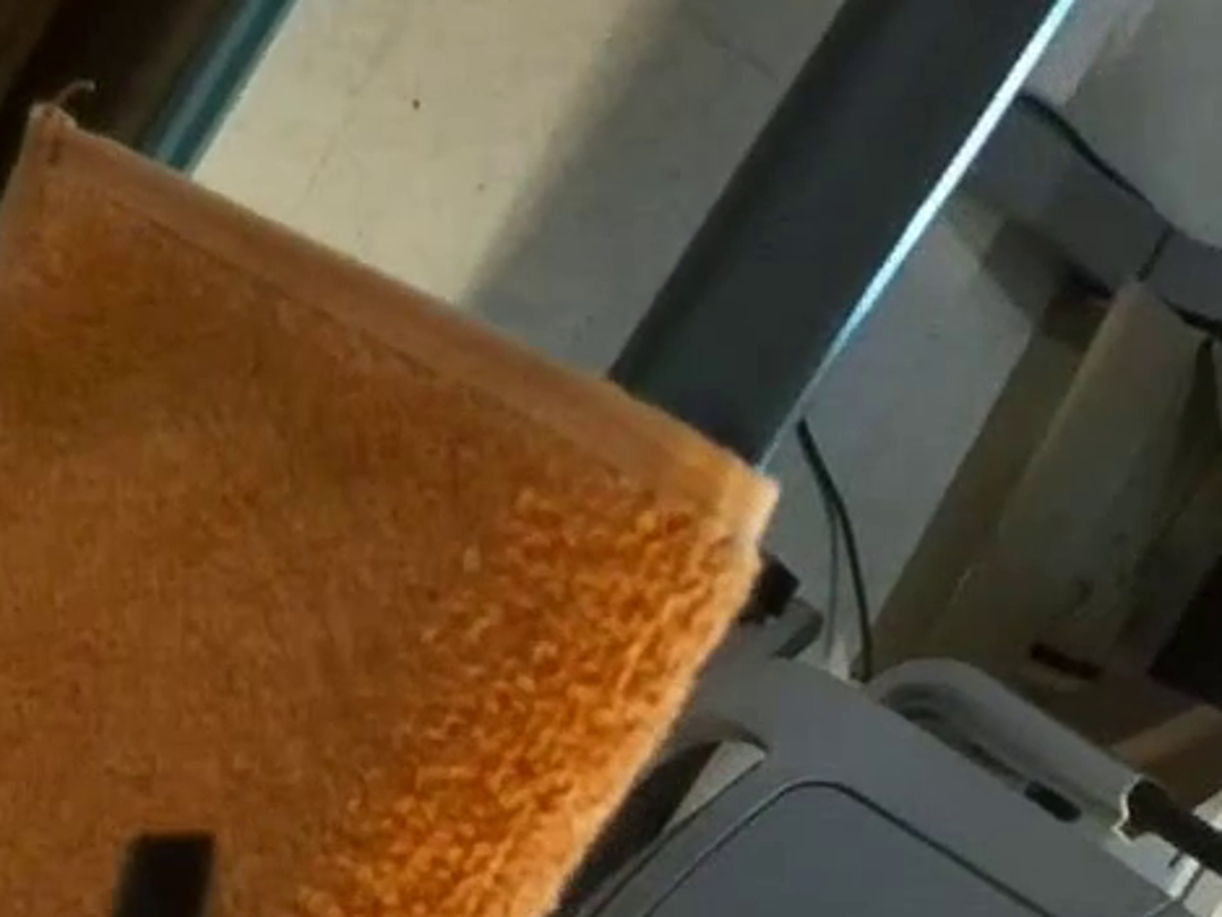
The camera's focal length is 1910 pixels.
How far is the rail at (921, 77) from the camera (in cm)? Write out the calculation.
Real size ≈ 2.1 cm
Edge pixels: (834, 21), (998, 126)
Size in pixels = √((998 - 834)² + (126 - 21)²) = 195 px
Distance = focal length × real size / size in pixels = 1910 × 2.1 / 195 = 20.6 cm
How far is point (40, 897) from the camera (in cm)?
23.5
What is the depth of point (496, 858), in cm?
20.8
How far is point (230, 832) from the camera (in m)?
0.218
